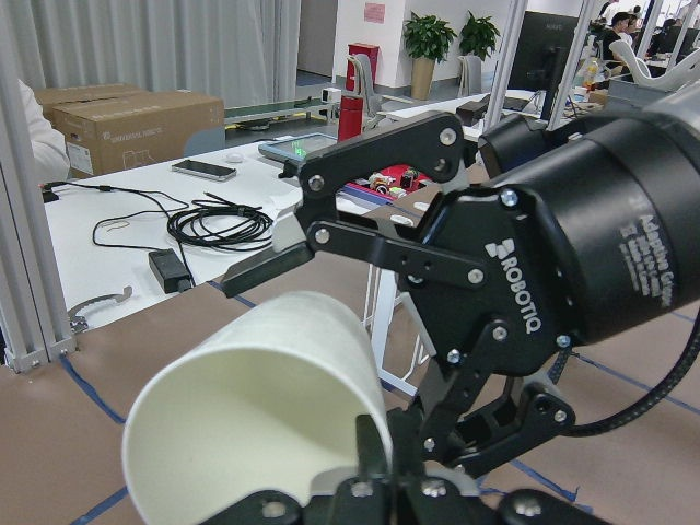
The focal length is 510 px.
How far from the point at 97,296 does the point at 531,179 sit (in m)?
0.824

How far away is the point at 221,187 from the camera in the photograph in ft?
4.285

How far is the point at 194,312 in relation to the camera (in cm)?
70.5

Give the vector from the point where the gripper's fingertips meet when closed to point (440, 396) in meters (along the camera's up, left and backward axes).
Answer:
(0.006, -0.022, -0.037)

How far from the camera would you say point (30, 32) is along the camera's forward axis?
297.8 centimetres

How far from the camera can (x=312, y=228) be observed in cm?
17.5

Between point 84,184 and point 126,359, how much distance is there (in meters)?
0.790

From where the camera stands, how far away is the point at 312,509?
0.114 meters

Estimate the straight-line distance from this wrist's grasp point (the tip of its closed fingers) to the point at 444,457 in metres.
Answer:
0.056

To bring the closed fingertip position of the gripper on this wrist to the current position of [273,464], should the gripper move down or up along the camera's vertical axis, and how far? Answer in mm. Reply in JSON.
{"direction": "down", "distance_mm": 19}

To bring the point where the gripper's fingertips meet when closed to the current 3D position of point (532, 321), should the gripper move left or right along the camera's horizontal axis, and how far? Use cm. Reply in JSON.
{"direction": "right", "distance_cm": 5.4}

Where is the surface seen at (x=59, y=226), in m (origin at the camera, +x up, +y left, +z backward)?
(0.077, 0.598, -1.034)

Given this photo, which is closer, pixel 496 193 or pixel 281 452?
pixel 496 193

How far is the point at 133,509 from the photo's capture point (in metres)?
0.445

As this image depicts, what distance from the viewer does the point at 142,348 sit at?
628 mm

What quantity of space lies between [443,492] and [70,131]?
3.140 metres

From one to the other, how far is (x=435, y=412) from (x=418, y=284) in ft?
0.172

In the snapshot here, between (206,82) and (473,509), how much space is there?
4.354m

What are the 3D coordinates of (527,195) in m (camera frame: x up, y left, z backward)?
(0.024, -0.060, -0.173)

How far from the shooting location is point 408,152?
0.558 feet

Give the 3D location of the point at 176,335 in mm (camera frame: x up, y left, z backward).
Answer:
(-92, 228, -658)

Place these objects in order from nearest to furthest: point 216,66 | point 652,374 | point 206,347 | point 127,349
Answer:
point 206,347 → point 127,349 → point 652,374 → point 216,66

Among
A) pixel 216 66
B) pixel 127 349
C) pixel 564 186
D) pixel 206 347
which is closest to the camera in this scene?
pixel 206 347

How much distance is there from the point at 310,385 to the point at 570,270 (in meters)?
0.113

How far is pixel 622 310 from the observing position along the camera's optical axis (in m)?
0.166

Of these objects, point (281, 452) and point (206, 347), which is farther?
point (281, 452)

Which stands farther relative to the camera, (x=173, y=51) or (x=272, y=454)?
(x=173, y=51)
